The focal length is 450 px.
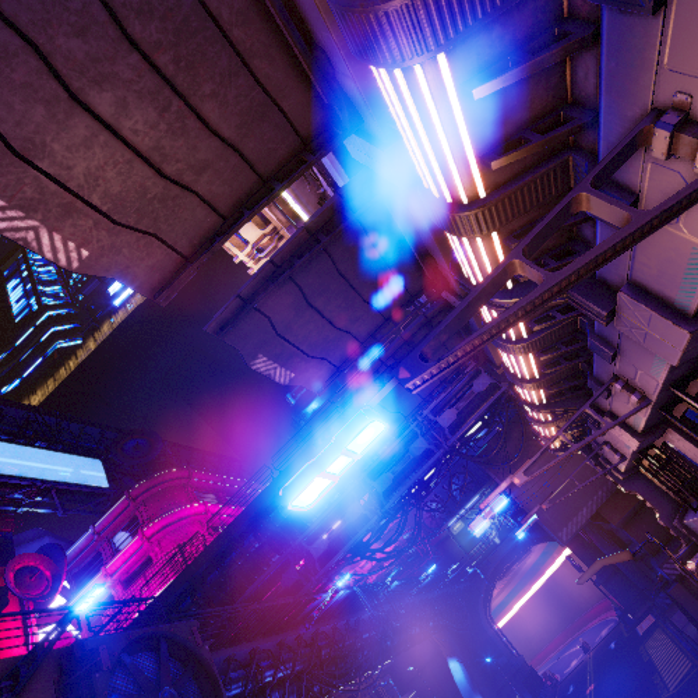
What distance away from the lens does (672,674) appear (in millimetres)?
23768

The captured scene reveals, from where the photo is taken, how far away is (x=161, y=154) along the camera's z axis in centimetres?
590

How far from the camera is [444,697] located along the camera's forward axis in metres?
48.5

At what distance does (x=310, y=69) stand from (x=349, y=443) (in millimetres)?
5414

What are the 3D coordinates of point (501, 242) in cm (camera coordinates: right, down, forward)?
(156, -109, 440)

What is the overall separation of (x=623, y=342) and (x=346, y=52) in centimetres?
505

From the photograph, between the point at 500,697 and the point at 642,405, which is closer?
the point at 642,405

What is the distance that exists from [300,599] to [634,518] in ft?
62.3

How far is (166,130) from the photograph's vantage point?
5.75 m

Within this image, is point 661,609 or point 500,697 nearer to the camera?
point 661,609

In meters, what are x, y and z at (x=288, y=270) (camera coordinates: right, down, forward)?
(-1.06, -1.43, 8.01)

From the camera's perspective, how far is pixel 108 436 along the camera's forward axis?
53.8 m

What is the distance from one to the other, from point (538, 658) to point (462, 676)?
42977 millimetres

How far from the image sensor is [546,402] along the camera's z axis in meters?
9.21

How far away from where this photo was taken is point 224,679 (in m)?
17.6

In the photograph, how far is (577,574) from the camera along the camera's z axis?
6375cm

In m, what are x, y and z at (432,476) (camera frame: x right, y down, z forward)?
(4.70, 7.05, 24.96)

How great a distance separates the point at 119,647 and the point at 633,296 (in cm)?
1531

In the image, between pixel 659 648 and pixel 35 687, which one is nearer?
pixel 35 687

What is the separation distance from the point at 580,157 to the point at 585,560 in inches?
2222

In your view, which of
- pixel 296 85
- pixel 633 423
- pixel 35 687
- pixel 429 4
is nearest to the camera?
pixel 429 4

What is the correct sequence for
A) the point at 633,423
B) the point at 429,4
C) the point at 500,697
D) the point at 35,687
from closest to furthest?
the point at 429,4 < the point at 633,423 < the point at 35,687 < the point at 500,697

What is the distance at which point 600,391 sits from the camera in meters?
6.58
